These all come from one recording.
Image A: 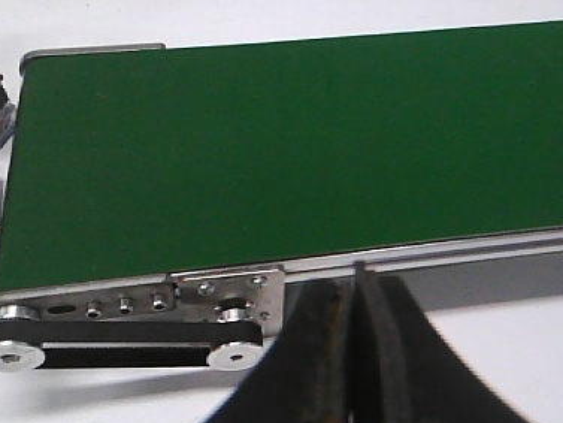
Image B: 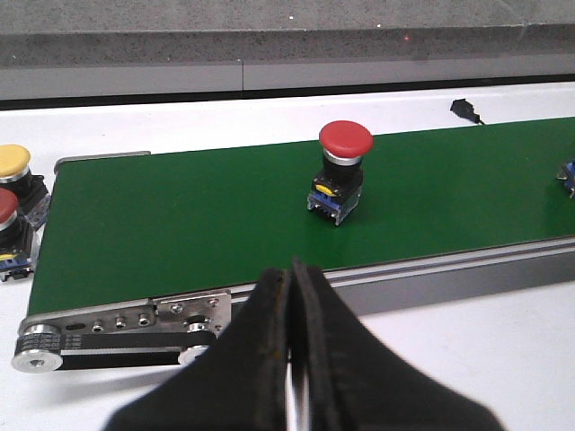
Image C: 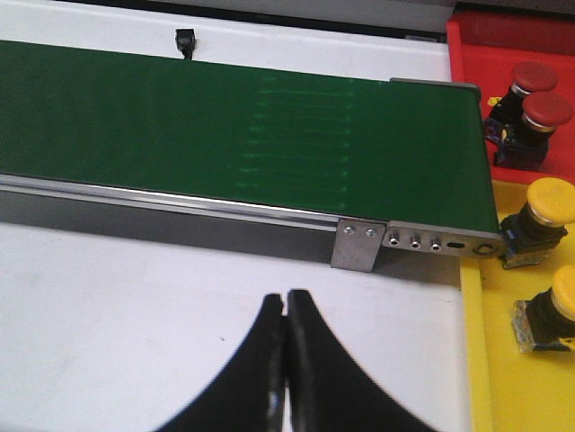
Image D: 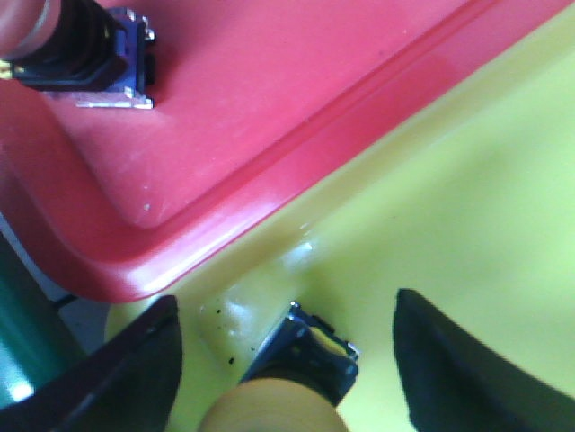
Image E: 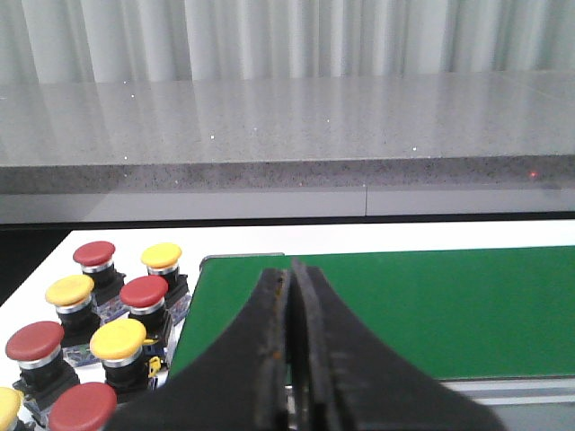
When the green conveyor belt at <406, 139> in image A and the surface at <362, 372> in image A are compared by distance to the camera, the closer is the surface at <362, 372> in image A.
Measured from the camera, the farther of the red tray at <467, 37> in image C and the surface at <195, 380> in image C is the red tray at <467, 37> in image C.
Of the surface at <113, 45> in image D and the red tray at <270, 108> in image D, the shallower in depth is the surface at <113, 45> in image D.
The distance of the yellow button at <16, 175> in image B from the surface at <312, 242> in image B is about 25 cm.
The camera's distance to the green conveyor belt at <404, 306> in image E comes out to 35 cm.
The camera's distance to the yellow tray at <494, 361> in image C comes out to 31 cm.
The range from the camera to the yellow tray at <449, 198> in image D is 17 cm.
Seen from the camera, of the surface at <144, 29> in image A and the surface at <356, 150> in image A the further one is the surface at <144, 29> in image A.
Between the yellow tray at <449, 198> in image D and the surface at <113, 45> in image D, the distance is 13 cm.
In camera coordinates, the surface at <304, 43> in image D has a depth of 17 cm.
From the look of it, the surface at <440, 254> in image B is 34 cm from the camera.
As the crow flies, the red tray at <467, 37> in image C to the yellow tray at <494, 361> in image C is 37 cm.
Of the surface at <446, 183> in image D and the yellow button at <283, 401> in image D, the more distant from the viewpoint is the surface at <446, 183> in image D.
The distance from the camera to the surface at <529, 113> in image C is 35 cm.
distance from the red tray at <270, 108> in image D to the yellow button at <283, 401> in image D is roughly 11 cm
